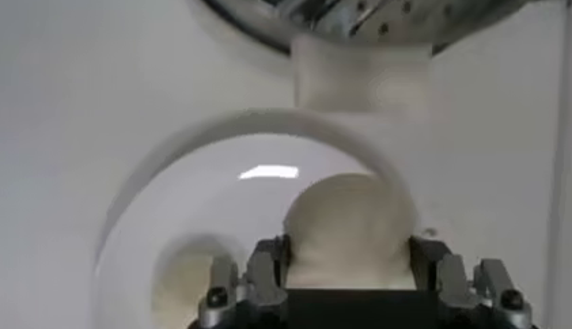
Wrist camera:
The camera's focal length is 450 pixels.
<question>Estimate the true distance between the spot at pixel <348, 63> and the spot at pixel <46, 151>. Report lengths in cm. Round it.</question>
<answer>About 30 cm.</answer>
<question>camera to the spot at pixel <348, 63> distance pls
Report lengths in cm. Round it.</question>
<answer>About 25 cm.</answer>
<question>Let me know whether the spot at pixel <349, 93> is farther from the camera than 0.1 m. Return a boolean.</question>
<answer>True</answer>
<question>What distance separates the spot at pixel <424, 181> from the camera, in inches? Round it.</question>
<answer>About 18 in.</answer>
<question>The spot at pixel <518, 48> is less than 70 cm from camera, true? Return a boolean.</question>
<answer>True</answer>
